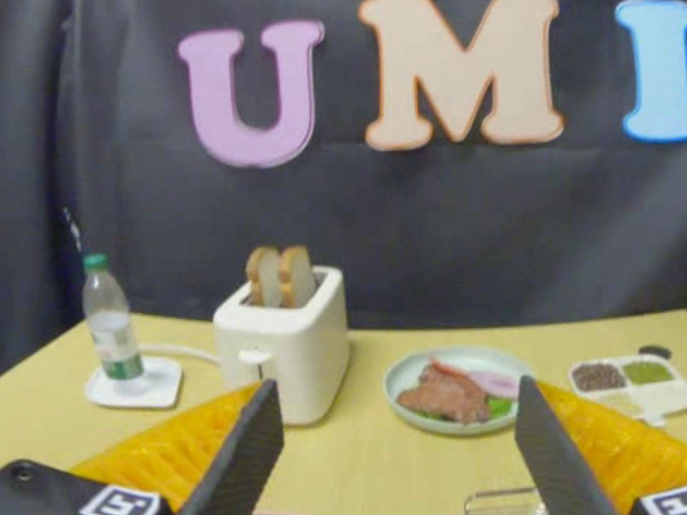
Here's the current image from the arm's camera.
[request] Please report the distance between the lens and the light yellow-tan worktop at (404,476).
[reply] That's 48.0 cm.
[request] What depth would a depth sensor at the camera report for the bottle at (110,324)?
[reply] It's 59.7 cm away.
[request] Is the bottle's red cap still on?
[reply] Cap's on, but it's green.
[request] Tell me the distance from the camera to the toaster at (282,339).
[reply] It's about 53.2 cm away.
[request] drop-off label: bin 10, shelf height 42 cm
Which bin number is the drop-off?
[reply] Bin 10.
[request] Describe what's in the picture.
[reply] A two-jaw gripper faces a yellow table with a toaster, a bottle, a plate of food and a sectioned dish, in front of a dark backdrop with big colored letters.
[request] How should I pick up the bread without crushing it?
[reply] Grip lightly, pull straight up.
